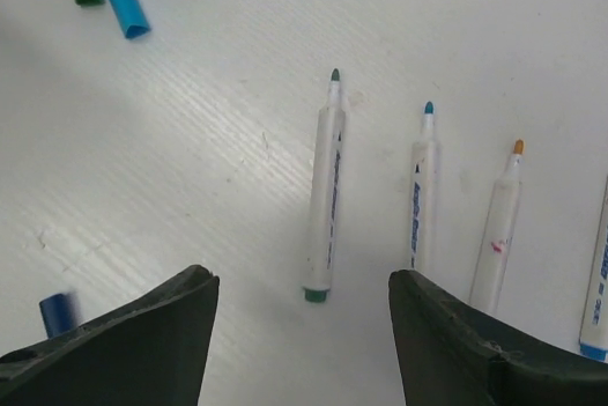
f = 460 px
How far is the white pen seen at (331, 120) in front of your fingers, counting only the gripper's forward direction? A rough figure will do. 4 inches
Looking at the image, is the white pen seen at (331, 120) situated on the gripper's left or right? right
